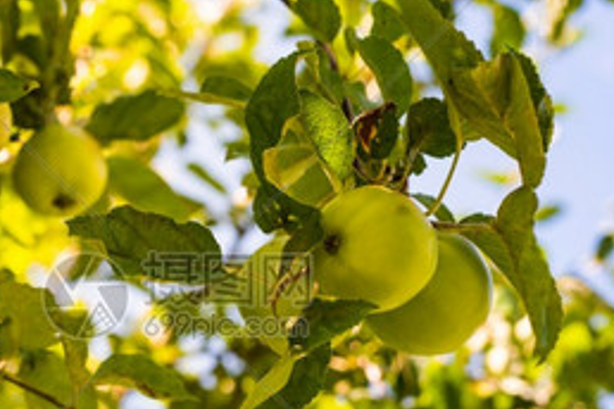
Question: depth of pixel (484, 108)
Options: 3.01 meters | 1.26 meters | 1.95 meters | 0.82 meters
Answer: 0.82 meters

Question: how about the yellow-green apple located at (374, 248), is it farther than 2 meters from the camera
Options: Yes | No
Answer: No

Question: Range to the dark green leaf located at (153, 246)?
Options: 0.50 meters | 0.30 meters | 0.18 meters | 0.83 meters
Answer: 0.83 meters

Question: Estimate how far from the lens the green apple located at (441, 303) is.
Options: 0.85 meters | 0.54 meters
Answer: 0.85 meters

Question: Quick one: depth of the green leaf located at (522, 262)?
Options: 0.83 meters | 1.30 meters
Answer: 0.83 meters

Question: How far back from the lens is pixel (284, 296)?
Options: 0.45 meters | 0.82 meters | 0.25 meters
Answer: 0.82 meters

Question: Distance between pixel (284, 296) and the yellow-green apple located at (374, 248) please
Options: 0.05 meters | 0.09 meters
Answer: 0.05 meters

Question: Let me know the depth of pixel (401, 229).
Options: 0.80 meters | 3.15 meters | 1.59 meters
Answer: 0.80 meters

